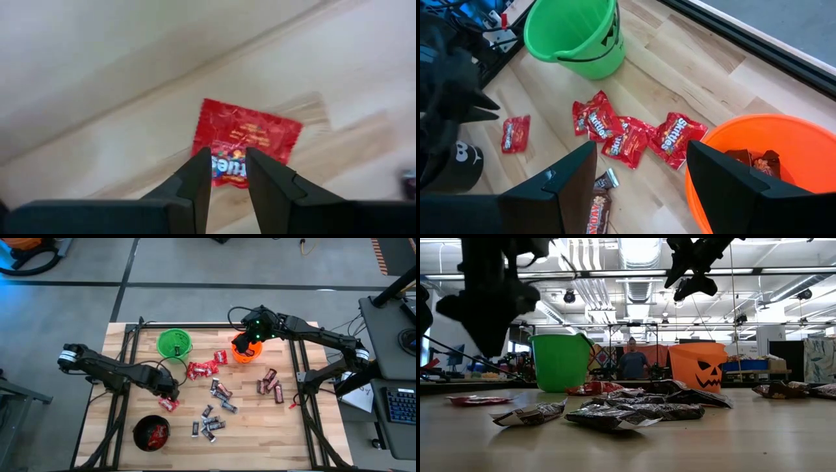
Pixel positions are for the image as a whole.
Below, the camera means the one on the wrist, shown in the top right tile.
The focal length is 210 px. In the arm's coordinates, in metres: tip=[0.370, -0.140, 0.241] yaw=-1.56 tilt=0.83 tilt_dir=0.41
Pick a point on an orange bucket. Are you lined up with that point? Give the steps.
Orange bucket: at (809, 151)
Spot straight below the gripper: (697, 184)
Gap right in the image ≈ 0.120 m
Gap up in the image ≈ 0.023 m
Image right, in the arm's axes = (cos(yaw), sin(yaw)) = (cos(-1.56), sin(-1.56)) = (0.011, -1.000)
Image up, in the arm's axes = (-sin(yaw), cos(yaw)) = (1.000, 0.011)
Move = gap right × image right + gap up × image up = 0.120 × (0.011, -1.000) + 0.023 × (1.000, 0.011) = (0.024, -0.120) m
New position = tip + move = (0.370, -0.140) + (0.024, -0.120) = (0.394, -0.260) m
Length of the move = √(0.024² + (-0.120)²) = 0.122 m
Lined up (within 0.02 m)? 0.122 ≥ 0.02, so no
